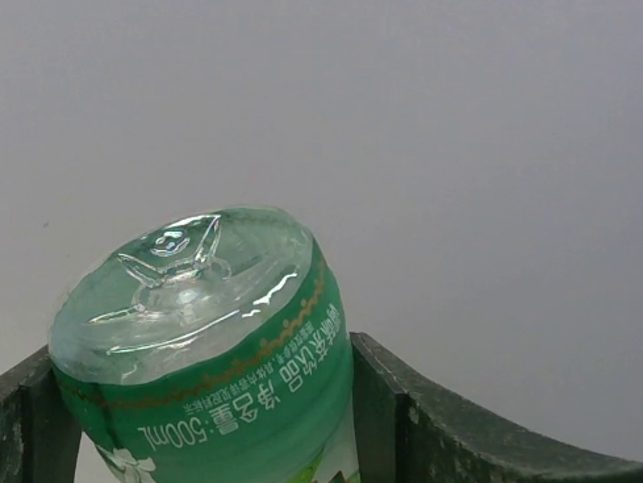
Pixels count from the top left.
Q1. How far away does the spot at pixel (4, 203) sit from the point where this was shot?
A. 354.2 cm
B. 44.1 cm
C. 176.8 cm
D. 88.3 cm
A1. B. 44.1 cm

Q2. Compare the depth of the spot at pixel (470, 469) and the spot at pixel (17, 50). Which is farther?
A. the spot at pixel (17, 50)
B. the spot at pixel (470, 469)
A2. A. the spot at pixel (17, 50)

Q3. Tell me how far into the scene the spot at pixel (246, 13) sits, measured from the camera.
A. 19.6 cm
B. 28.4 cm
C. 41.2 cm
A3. C. 41.2 cm

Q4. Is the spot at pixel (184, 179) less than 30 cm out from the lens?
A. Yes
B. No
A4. B. No

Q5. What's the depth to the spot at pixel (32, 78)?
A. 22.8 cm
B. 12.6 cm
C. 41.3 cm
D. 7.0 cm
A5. C. 41.3 cm

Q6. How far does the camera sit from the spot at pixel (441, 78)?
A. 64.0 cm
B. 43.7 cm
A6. B. 43.7 cm

